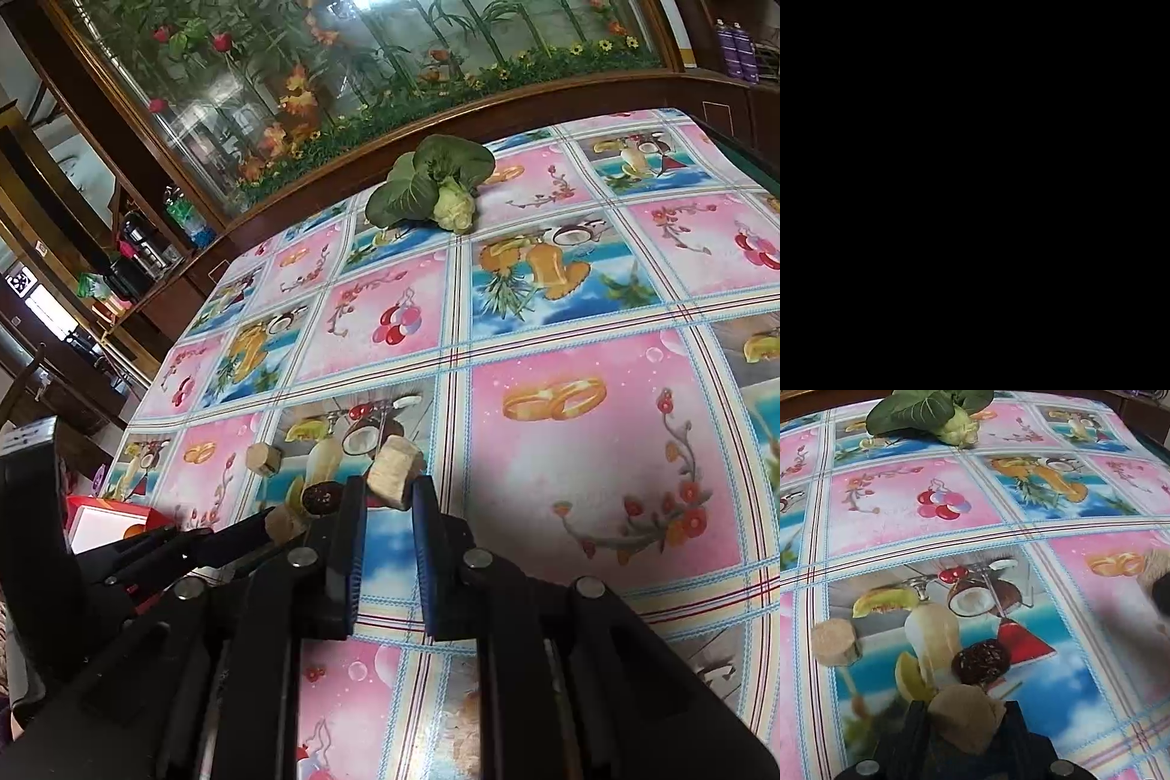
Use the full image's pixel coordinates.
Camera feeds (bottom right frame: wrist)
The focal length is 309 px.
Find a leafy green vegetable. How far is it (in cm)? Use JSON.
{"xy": [933, 404], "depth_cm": 25.3}
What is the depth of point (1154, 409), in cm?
94.7
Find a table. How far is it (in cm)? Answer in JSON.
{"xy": [1068, 467], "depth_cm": 28.0}
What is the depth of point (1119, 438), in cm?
37.4
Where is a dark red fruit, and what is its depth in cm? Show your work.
Position in the image: (980, 662)
Endpoints: (958, 679), (1005, 646)
Apparent size = √((1005 − 958)² + (679 − 646)²) = 57 px
Real size ≈ 2.5 cm
Depth = focal length × real size ÷ apparent size = 309 × 2.5 ÷ 57 = 13.6 cm
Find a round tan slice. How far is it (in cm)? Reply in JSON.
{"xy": [835, 642], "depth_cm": 13.4}
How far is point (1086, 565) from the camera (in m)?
0.190
